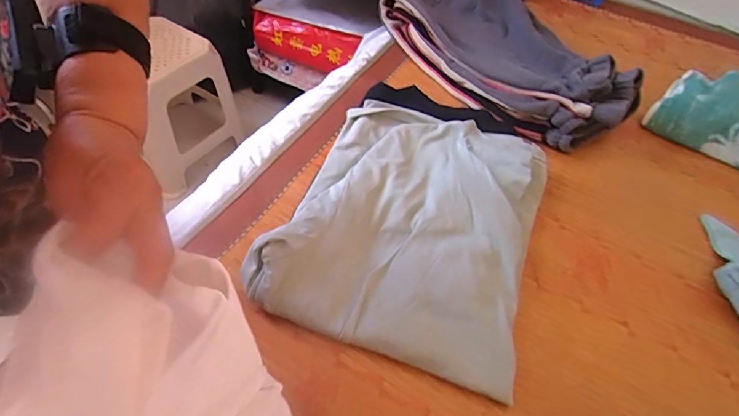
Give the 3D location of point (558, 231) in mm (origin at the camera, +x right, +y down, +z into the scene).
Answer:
(234, 29, 548)

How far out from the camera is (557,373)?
440 mm

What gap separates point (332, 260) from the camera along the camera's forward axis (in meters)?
0.453

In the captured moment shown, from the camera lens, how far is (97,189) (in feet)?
0.789

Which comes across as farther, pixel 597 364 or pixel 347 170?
pixel 347 170

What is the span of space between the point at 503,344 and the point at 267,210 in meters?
0.298

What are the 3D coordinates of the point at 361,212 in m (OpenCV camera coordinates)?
(-0.010, 0.005, 0.484)

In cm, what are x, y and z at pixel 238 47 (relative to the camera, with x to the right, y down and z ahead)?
(-38.5, -46.9, 121.1)

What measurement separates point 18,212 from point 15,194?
0.023 metres

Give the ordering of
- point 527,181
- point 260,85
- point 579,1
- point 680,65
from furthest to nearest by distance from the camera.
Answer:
point 260,85
point 579,1
point 680,65
point 527,181

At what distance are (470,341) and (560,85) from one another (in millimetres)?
394

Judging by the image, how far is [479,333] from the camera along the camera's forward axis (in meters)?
0.430

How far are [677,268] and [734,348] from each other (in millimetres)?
95

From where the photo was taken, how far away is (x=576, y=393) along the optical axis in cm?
43.0

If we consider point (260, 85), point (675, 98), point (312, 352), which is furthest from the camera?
point (260, 85)

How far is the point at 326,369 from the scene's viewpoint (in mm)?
411

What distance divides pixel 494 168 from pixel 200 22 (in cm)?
103.5

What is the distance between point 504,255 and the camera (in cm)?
47.7

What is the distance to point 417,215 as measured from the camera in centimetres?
49.7

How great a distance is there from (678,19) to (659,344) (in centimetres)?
64.7

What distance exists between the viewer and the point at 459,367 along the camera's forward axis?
41.4 cm

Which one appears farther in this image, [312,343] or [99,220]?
[312,343]

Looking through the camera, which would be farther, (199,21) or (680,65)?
(199,21)
